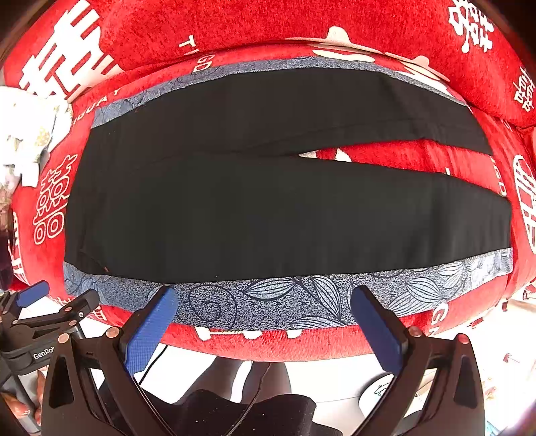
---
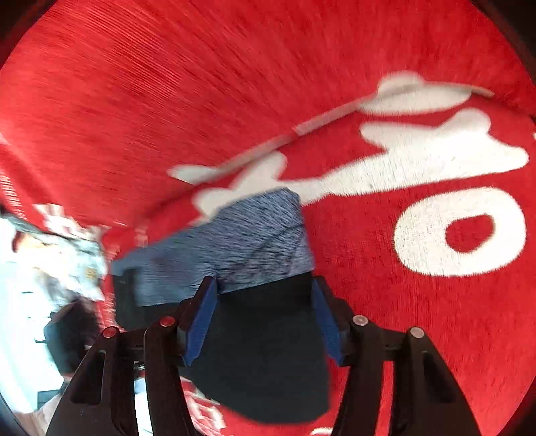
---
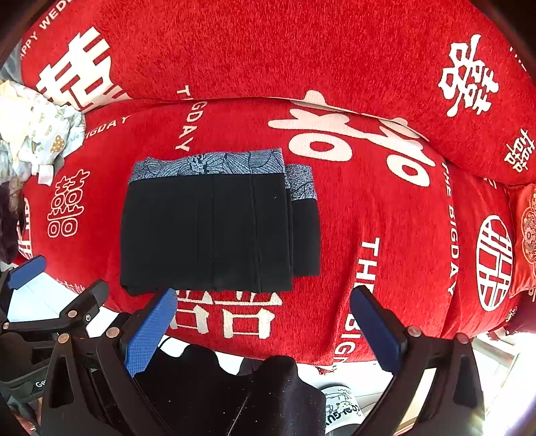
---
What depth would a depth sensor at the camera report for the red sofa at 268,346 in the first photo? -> 21.0 cm
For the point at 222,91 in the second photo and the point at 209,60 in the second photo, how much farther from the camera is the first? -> 2.8 cm
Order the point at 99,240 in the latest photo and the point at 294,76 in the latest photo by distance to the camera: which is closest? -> The point at 294,76 in the latest photo
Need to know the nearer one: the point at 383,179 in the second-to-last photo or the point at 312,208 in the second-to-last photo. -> The point at 383,179 in the second-to-last photo
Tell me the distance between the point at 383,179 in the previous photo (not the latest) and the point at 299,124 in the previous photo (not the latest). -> 8.7 cm
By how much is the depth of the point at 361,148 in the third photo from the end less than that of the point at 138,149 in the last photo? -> 16.3 cm
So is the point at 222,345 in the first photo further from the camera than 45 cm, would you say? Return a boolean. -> False
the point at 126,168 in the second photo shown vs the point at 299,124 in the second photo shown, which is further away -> The point at 126,168 in the second photo shown
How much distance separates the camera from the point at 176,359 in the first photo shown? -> 80.3 cm
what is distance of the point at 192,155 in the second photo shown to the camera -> 19.6 cm
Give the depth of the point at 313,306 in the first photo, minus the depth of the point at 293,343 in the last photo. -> -12.0 cm
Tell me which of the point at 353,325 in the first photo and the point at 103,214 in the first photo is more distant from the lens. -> The point at 103,214 in the first photo
